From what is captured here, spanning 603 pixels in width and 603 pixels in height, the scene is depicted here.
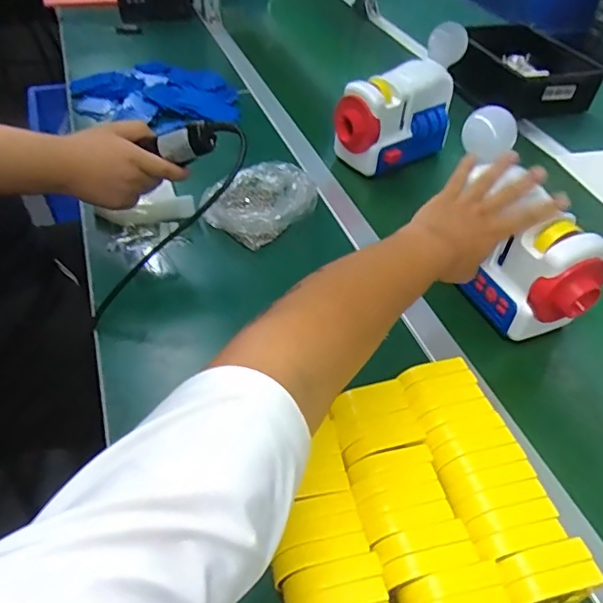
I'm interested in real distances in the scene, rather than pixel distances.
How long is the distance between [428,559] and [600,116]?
967mm

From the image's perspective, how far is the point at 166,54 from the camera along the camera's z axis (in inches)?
49.50

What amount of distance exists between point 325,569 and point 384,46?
1290 mm

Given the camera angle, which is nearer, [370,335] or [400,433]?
[370,335]

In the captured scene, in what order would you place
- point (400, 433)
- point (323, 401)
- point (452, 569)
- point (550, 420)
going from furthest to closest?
point (550, 420) → point (400, 433) → point (452, 569) → point (323, 401)

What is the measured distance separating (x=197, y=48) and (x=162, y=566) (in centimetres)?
135.5

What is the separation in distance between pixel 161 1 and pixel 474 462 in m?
1.279

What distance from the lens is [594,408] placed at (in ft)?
2.190

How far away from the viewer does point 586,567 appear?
0.373 metres

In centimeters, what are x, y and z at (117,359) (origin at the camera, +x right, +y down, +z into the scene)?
(-23.0, 7.2, 63.6)

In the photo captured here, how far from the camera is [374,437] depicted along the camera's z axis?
44.9 centimetres

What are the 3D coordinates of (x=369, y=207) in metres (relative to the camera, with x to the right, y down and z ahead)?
(0.111, -0.154, 0.834)

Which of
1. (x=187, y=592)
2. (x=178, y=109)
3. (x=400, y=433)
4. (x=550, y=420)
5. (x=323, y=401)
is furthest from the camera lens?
(x=178, y=109)

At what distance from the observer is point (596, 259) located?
520 millimetres

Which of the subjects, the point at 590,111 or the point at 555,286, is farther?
the point at 590,111

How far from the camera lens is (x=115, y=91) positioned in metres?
0.961

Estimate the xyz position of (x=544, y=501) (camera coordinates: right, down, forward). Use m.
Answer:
(0.194, 0.159, 0.406)

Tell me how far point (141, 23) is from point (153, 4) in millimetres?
56

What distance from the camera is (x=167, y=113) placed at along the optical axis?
36.13 inches

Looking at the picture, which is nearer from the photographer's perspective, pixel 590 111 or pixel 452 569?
pixel 452 569

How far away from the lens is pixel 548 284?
52.4 centimetres

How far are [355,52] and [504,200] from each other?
98.7cm

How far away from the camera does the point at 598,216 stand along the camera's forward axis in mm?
779
